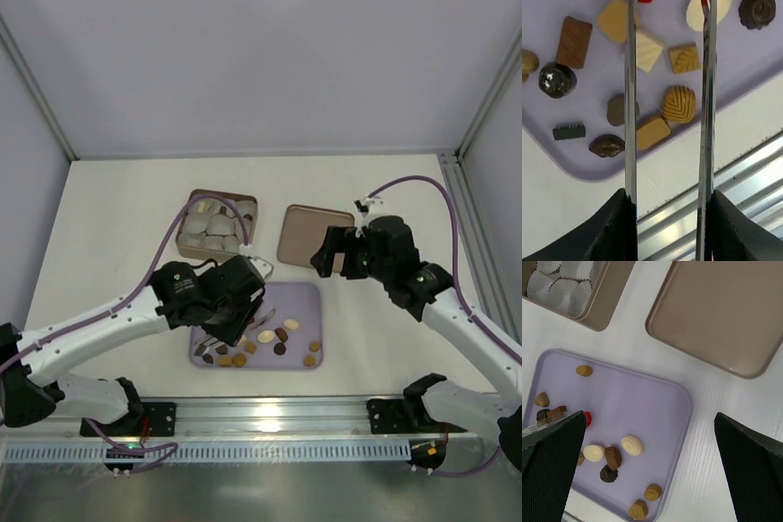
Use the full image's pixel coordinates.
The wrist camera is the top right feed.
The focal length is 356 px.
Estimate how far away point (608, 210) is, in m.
0.116
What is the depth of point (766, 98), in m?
0.308
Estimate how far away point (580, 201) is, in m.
0.340
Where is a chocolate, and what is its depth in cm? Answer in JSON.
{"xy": [677, 103], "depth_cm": 28.5}
